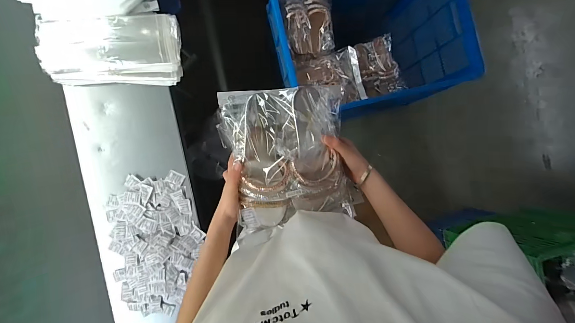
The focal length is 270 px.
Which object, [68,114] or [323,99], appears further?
[68,114]

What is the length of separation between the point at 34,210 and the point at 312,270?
949 mm

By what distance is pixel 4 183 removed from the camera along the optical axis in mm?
775

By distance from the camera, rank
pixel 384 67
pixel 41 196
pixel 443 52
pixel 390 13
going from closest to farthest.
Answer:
pixel 41 196 < pixel 384 67 < pixel 443 52 < pixel 390 13

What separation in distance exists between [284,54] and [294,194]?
69.7 cm

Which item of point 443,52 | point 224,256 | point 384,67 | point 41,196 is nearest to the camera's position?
point 224,256

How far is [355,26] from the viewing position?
5.022ft

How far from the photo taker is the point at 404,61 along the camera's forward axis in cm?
144.8

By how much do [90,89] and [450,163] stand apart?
2.050 metres

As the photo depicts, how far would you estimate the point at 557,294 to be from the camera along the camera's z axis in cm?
88.4

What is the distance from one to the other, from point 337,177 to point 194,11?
1244 mm

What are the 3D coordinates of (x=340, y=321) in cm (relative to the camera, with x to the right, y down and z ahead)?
(4.6, 14.1, 23.4)

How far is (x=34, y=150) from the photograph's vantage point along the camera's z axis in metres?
0.796

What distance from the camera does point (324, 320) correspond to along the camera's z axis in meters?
0.243

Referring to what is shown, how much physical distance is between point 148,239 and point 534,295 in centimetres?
69.6

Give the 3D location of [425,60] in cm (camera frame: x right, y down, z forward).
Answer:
(69.2, -50.5, 133.7)

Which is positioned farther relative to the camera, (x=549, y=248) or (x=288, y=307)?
(x=549, y=248)

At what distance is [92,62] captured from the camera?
2.074 ft

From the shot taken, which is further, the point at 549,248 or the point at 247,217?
the point at 549,248

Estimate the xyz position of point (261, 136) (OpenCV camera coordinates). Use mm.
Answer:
(-48, -47, 492)

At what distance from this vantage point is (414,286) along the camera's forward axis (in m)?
0.241

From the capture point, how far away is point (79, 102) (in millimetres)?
639

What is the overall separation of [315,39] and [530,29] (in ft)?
5.115
